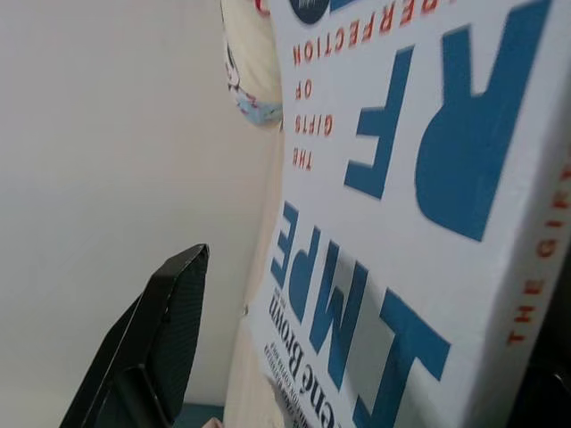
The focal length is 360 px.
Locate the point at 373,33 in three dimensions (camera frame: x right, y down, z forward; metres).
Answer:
(0.024, -0.049, 0.100)

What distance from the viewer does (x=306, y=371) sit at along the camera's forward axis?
13.6 centimetres

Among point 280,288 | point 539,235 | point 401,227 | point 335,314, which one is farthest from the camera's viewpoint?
point 280,288

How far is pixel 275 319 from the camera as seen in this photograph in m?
0.177

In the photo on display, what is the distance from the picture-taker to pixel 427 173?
0.076 m

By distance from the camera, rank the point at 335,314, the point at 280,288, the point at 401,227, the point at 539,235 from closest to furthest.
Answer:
the point at 539,235, the point at 401,227, the point at 335,314, the point at 280,288

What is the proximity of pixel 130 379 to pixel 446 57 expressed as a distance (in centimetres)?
8.5

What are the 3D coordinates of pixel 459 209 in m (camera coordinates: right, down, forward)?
(0.034, 0.000, 0.071)

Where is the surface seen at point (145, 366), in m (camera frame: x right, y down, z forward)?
(-0.025, 0.029, 0.065)

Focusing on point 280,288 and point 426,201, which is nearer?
point 426,201

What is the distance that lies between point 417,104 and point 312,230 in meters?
0.068

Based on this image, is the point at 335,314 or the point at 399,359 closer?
the point at 399,359

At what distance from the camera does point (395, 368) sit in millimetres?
86

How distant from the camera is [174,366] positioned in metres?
0.078

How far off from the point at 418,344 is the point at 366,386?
27mm

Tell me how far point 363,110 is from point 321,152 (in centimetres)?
3.3

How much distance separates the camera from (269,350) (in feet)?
0.601

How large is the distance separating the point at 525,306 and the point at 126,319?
77 millimetres

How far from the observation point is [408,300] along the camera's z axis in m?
0.084

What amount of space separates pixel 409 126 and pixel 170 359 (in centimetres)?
7.3

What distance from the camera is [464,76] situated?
0.070 metres

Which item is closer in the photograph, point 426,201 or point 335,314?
point 426,201

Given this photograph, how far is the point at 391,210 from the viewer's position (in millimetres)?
87
